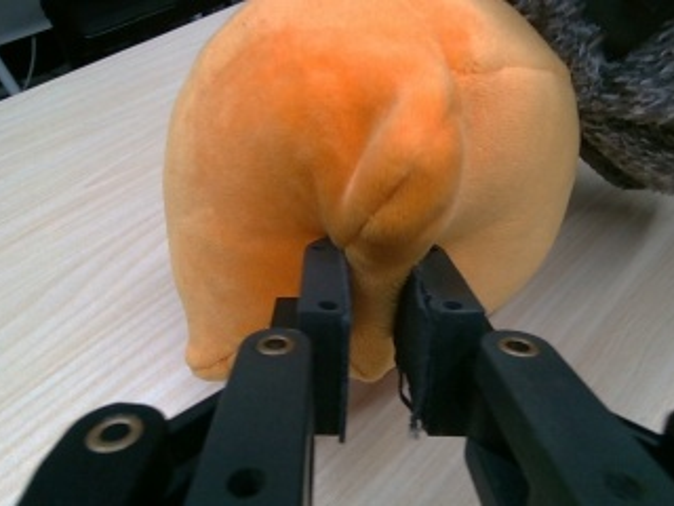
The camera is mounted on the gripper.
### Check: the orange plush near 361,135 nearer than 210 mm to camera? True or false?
true

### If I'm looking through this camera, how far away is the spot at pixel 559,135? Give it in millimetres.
112 mm

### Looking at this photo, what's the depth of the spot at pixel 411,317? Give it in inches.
3.3 in

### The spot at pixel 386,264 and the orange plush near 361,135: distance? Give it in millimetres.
26 mm

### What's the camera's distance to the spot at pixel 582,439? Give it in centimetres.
5.1 cm

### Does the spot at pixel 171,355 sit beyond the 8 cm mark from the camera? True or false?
true

